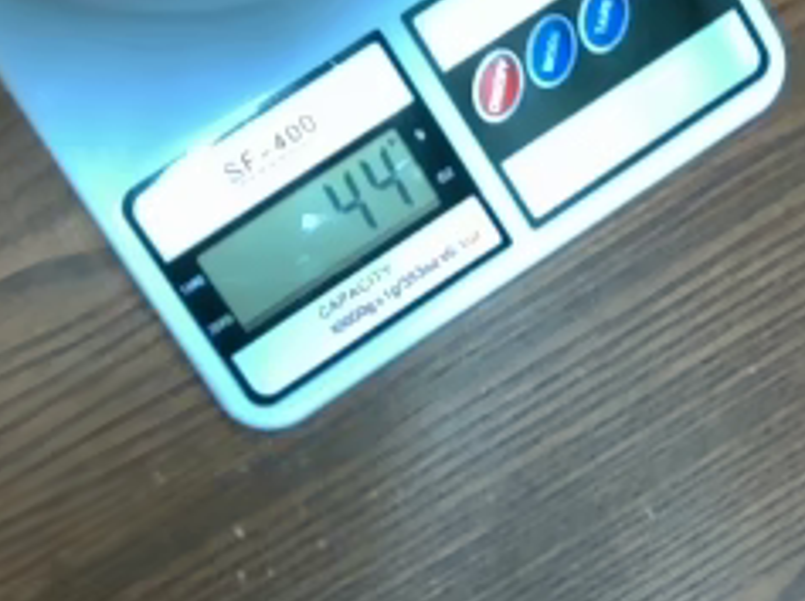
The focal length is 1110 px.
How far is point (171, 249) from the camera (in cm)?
24.0
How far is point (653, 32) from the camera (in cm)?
24.9
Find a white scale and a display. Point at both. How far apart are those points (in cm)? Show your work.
White scale: at (351, 113), depth ≈ 24.2 cm
Display: at (351, 208), depth ≈ 24.6 cm
Offset across the image ≈ 2.0 cm
Depth offset = 24.6 - 24.2 = 0.4 cm
Straight-line distance = sqrt(offset across the image^2 + depth offset^2) = sqrt(2.0^2 + 0.4^2) = 2.0 cm
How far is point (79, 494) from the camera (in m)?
0.259
